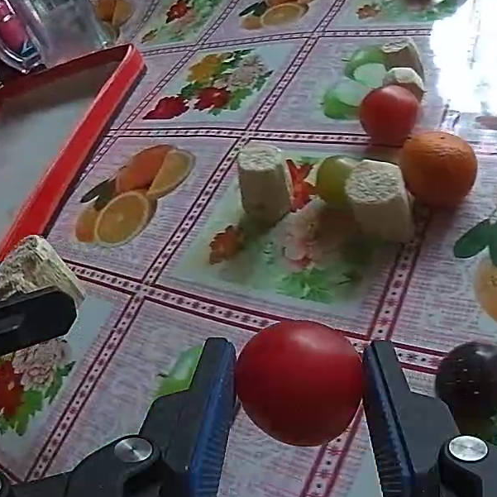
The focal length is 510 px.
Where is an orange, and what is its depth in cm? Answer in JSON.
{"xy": [440, 165], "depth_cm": 21.7}
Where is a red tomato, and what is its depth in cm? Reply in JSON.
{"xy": [298, 375], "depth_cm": 11.1}
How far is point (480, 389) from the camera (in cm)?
15.3
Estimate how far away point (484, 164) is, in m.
0.246
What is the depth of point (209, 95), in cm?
37.4
